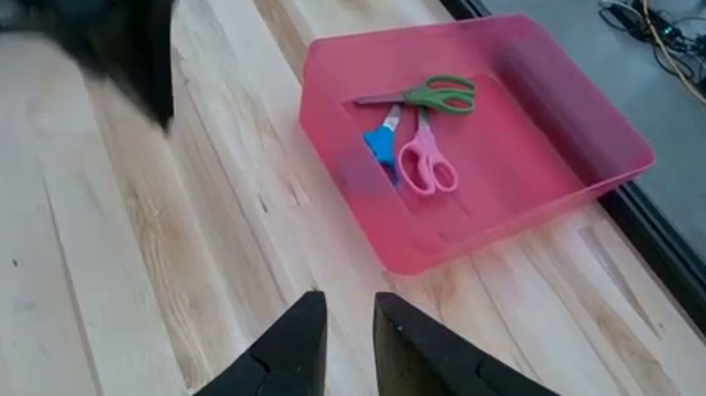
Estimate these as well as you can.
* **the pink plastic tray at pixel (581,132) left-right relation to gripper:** right
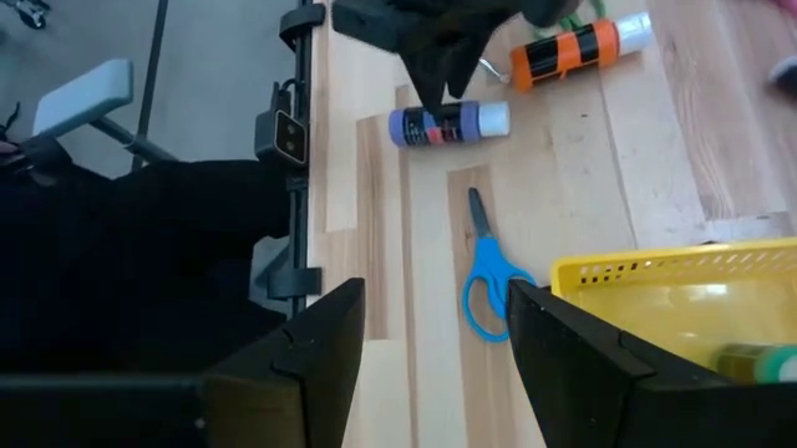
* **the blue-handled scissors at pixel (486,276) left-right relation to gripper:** right
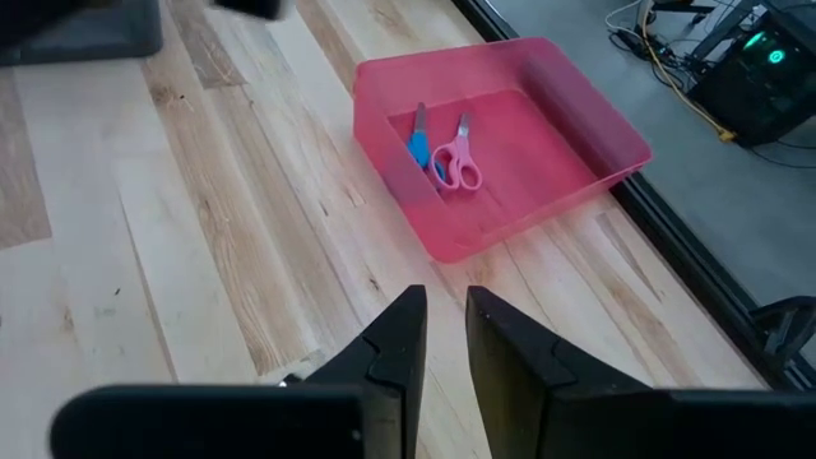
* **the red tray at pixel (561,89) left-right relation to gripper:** right
